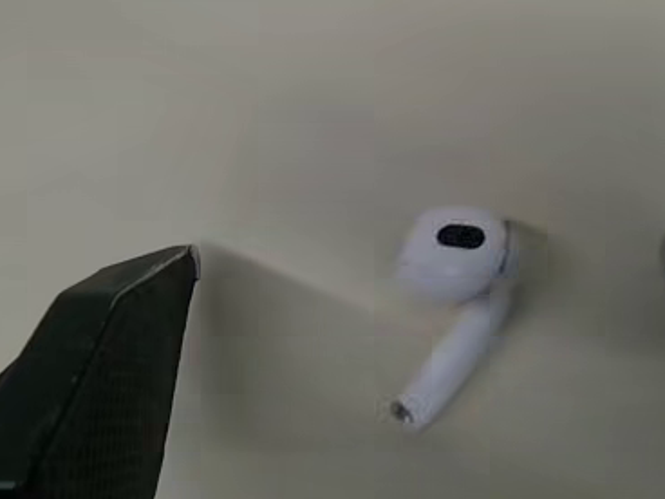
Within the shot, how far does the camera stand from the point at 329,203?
103mm

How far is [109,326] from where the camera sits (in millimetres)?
74

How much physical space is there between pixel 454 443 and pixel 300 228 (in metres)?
0.04

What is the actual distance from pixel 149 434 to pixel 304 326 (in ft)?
0.09

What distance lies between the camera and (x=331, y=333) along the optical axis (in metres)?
0.10

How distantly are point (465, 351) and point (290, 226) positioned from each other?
31mm

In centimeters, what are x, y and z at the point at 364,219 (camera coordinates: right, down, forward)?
(0.5, -0.4, 10.2)

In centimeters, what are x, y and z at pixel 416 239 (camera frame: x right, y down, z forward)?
(1.2, -0.1, 9.6)

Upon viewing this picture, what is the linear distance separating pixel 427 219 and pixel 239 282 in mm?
29

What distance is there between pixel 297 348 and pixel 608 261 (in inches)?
1.79

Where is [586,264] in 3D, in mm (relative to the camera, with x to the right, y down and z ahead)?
(35, 2, 96)

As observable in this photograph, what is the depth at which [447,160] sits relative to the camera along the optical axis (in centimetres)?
9.9

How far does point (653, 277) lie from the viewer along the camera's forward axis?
0.313 ft

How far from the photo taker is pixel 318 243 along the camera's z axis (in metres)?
0.10

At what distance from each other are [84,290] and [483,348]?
0.05 meters

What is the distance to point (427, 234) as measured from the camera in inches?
3.76

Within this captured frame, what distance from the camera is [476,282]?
92 millimetres

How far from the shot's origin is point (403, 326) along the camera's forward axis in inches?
3.94
